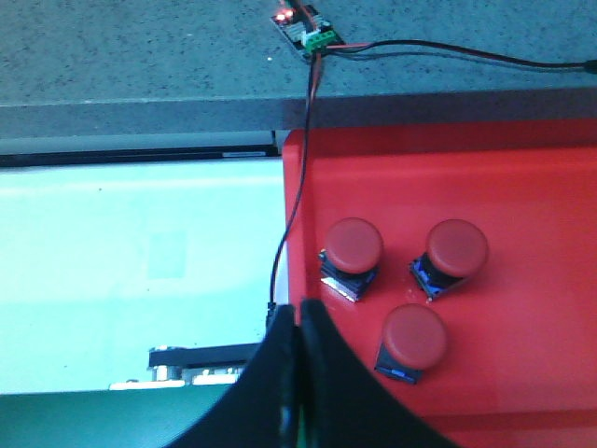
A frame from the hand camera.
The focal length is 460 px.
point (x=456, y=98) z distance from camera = 32.9 centimeters
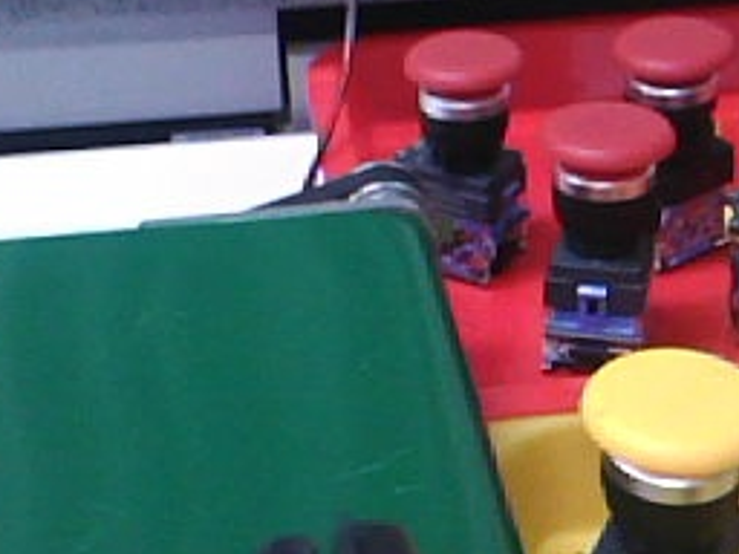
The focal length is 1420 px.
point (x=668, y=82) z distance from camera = 44.0 centimeters
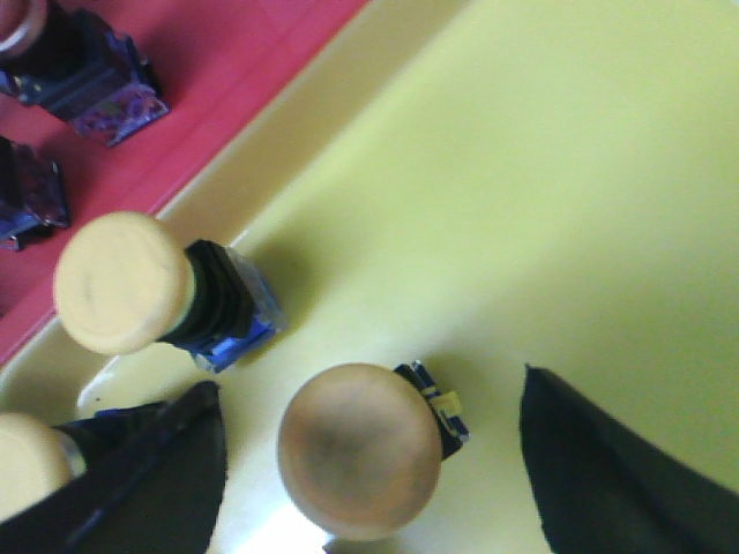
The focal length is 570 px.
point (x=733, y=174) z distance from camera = 18.9 centimeters
